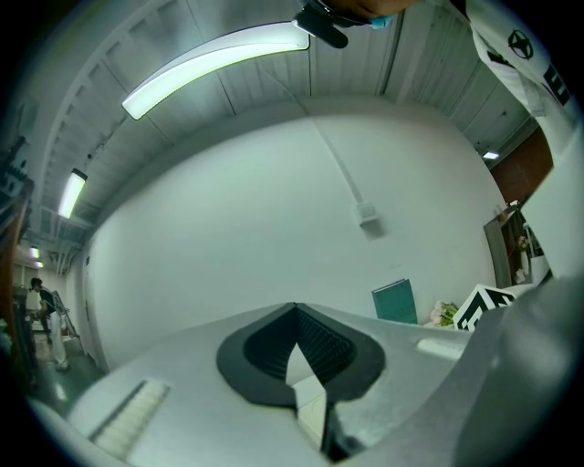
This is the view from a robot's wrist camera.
Along the camera's viewing axis, the surface at 276,275 is five hundred fifty-eight millimetres out.
From the viewpoint of this photo, the surface at 392,215 is five hundred seventy-four millimetres away.
Between the surface at 218,195 and the surface at 312,327, the nearer to the camera turns out to be the surface at 312,327.
Of the surface at 173,281 and the surface at 243,334, the shallower in depth is the surface at 243,334.
